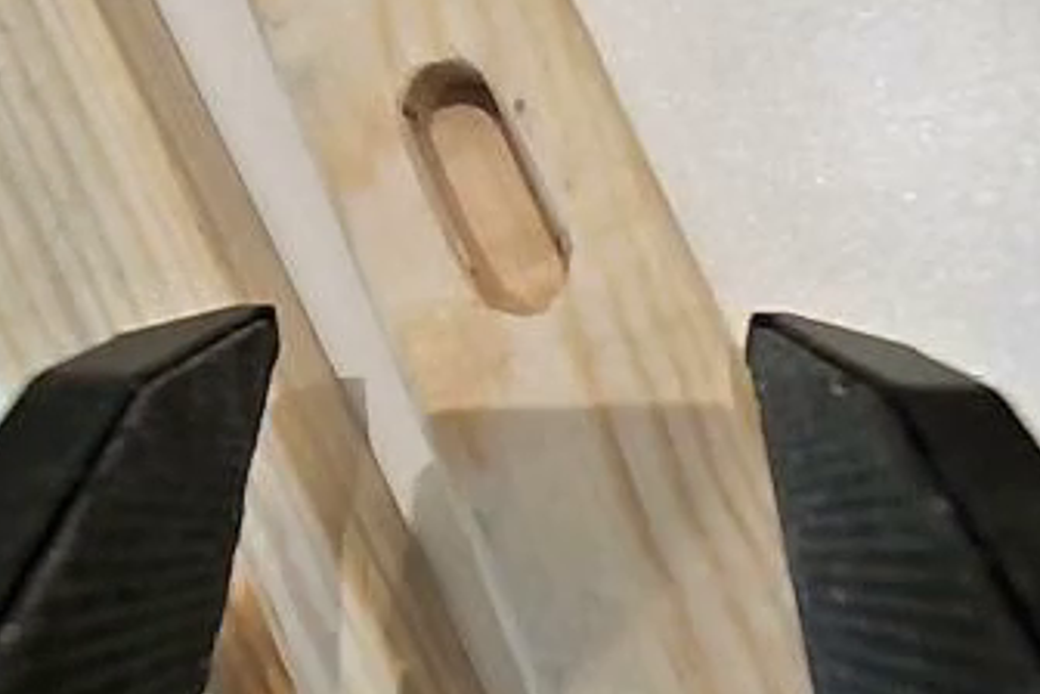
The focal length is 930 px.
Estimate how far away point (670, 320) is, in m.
0.103
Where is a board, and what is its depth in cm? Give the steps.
Position in the image: (558, 333)
Opposite edges: (383, 317), (665, 205)
Apparent size = sqrt((665 - 383)**2 + (317 - 205)**2) = 303 px
True size ~ 3.6 cm
Distance = focal length * true size / apparent size = 930 * 3.6 / 303 = 11.0 cm
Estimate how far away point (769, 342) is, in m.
0.091
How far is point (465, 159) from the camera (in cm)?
11.5
